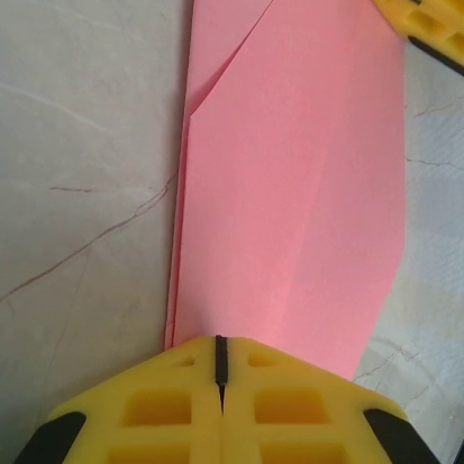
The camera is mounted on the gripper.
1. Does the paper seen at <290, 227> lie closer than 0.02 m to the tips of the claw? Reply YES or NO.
NO
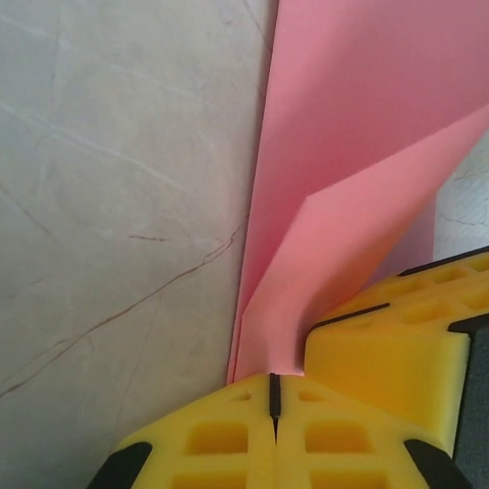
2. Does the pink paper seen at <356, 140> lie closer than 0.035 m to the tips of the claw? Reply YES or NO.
NO
